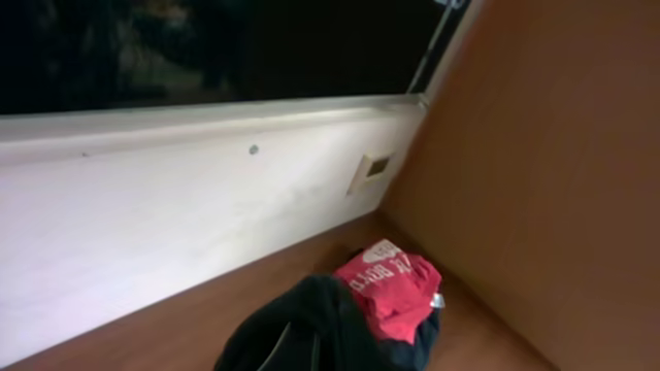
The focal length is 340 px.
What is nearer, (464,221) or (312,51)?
(312,51)

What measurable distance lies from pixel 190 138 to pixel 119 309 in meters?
0.355

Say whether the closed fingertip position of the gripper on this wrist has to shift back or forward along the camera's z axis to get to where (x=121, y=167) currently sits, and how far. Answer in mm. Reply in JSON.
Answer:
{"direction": "forward", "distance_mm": 328}

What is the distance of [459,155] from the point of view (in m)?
0.880

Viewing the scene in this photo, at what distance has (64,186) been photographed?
1.278 ft

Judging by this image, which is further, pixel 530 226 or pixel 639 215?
pixel 530 226

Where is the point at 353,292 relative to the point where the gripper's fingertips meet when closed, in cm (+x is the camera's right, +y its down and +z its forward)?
(4.9, 19.6, 62.9)

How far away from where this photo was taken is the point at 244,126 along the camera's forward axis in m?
0.522

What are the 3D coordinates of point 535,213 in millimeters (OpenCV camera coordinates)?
(481, 65, 781)

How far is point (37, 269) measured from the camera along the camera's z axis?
43.3 centimetres

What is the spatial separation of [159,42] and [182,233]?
0.304 m

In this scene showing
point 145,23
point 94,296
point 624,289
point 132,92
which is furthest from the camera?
point 624,289

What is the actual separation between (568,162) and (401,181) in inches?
17.19

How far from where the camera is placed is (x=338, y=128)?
0.683 m

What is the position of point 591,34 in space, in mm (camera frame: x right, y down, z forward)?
(499, -291, 635)

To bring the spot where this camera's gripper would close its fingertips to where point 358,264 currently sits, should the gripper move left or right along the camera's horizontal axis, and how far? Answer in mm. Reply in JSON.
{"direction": "right", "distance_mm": 64}

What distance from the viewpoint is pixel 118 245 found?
1.629 ft

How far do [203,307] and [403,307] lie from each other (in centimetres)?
40.4

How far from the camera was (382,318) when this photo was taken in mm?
668

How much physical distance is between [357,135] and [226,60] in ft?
1.105

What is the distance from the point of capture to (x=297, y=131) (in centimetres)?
60.7

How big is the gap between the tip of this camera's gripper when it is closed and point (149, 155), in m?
0.424

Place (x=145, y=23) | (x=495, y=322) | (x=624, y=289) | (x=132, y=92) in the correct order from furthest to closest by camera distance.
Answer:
(x=495, y=322) > (x=624, y=289) > (x=132, y=92) > (x=145, y=23)

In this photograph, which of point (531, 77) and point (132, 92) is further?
point (531, 77)

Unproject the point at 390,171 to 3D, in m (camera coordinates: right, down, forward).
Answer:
(0.173, -0.042, 0.980)

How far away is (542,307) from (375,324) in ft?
1.508

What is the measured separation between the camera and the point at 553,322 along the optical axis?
813mm
